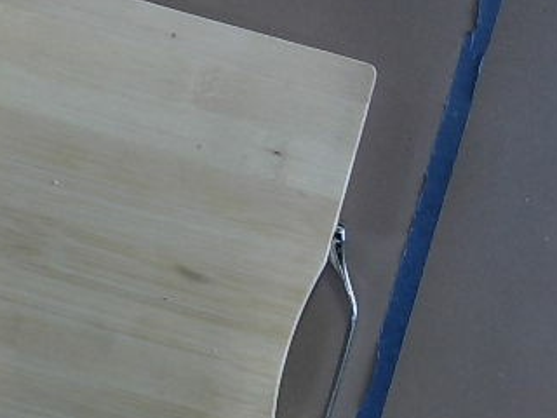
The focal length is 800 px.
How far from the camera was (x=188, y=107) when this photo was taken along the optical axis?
323mm

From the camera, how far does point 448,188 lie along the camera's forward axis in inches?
12.97

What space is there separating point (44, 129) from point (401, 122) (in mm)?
144

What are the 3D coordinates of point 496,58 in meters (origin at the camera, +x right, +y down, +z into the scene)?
(0.090, -0.062, 0.327)

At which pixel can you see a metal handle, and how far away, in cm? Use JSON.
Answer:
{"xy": [352, 310], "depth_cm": 33.1}

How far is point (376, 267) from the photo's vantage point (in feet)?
1.087

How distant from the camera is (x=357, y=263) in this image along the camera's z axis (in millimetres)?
331

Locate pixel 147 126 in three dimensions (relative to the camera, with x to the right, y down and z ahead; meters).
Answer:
(-0.052, -0.033, 0.323)

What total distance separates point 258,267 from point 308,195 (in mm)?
35

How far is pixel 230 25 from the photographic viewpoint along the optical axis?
12.76 inches

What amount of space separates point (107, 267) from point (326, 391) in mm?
102

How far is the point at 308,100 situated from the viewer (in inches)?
12.64

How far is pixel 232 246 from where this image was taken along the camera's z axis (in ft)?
1.056

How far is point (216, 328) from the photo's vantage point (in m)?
0.323

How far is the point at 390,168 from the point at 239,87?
70mm
